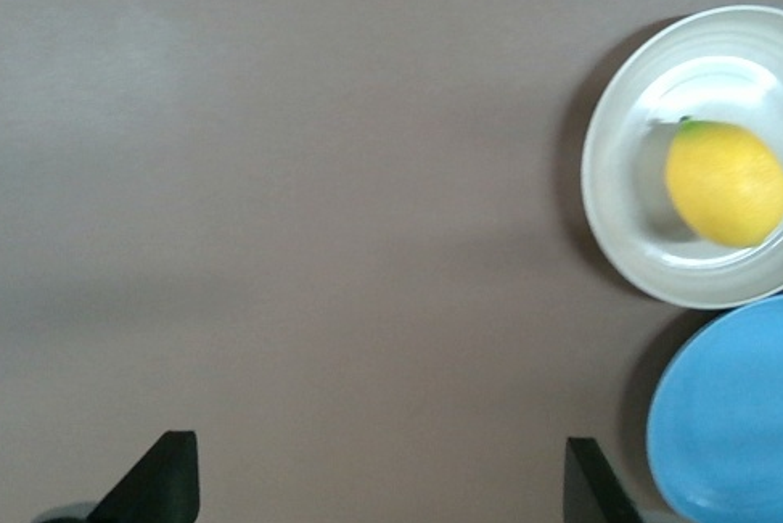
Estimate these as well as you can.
in-plane offset from the gripper axis to the lemon ... right: 19.1 centimeters; up: 7.0 centimeters
jaw tip to the blue plate at (778, 409) distance ... 42.1 centimeters
the lemon axial distance ahead of gripper ... 20.8 centimeters
